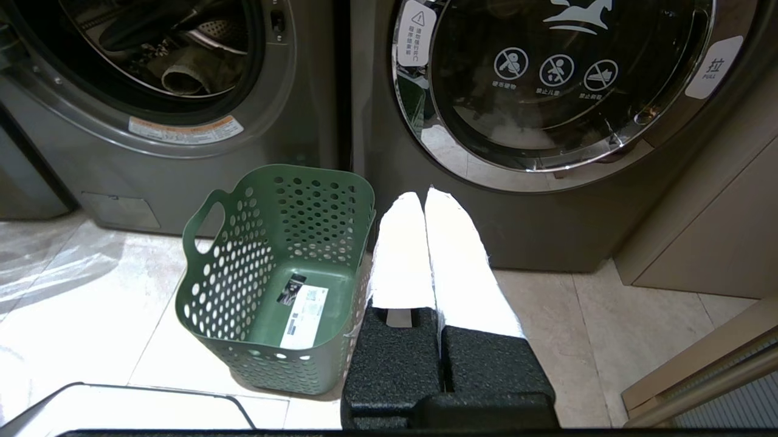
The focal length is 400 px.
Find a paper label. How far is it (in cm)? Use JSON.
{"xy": [206, 134], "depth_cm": 80.6}
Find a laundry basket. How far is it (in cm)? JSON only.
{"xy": [268, 302], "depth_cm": 92.3}
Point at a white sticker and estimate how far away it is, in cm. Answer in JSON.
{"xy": [722, 53], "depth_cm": 59.5}
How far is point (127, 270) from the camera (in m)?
0.964
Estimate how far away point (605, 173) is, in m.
0.761
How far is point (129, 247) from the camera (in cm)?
100.8
